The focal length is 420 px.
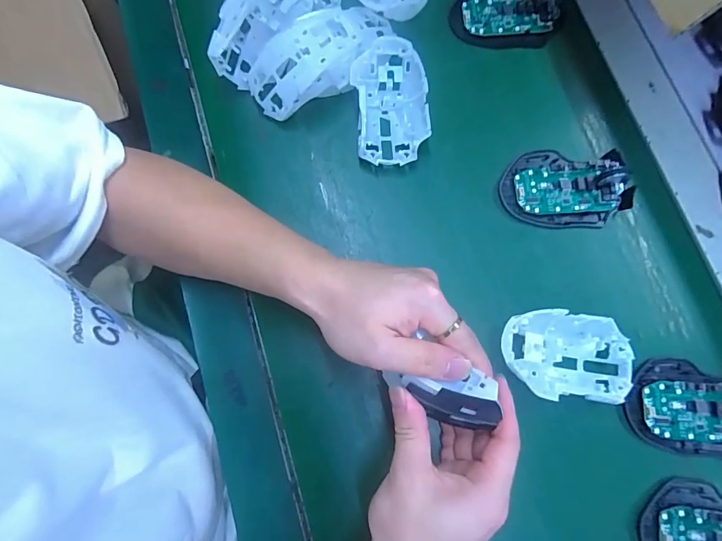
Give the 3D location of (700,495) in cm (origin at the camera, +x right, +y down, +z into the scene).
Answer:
(26.9, 17.8, 33.4)

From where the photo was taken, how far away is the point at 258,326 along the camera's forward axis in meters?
0.38

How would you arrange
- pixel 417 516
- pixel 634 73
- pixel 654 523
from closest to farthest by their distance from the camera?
1. pixel 417 516
2. pixel 654 523
3. pixel 634 73

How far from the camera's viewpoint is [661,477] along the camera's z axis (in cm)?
33.6

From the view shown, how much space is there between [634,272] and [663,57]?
0.23 m

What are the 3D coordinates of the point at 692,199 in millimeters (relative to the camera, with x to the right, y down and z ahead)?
(310, -67, 394)

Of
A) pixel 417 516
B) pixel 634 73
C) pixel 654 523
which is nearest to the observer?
pixel 417 516

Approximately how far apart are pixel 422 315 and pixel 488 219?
159mm

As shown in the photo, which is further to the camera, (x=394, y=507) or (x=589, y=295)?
(x=589, y=295)

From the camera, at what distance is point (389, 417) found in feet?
1.15

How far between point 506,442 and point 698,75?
1.363 ft

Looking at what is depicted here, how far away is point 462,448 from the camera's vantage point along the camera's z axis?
31.6 cm

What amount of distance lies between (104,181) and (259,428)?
223 mm

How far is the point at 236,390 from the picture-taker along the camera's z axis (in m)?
0.35

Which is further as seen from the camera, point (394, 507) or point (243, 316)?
point (243, 316)

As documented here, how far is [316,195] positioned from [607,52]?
1.085ft

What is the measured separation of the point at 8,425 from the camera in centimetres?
20.1

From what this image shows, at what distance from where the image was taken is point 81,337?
245 mm

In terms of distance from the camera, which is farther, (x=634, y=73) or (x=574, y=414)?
(x=634, y=73)

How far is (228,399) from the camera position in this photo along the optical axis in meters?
0.35

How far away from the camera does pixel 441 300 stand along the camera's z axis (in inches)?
10.82

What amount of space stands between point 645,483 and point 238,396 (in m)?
0.34

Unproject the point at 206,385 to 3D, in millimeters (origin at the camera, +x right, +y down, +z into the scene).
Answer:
(-130, 97, 357)
